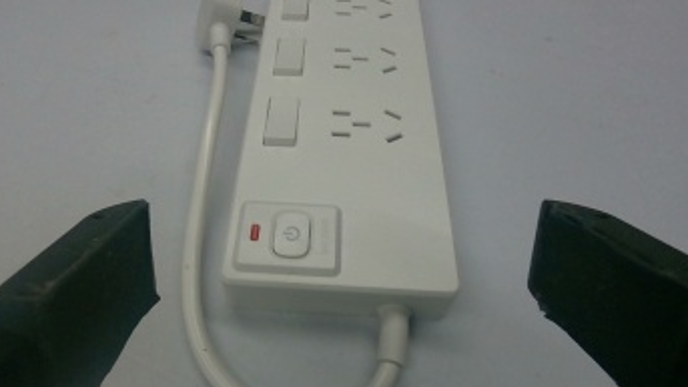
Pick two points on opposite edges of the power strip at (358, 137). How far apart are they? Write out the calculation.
Physical size ≈ 8.3 cm
Edges: (246, 132), (439, 142)
Apparent size = √((439 − 246)² + (142 − 132)²) = 193 px
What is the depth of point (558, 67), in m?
0.25
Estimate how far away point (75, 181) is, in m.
0.21
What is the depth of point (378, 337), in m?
0.17
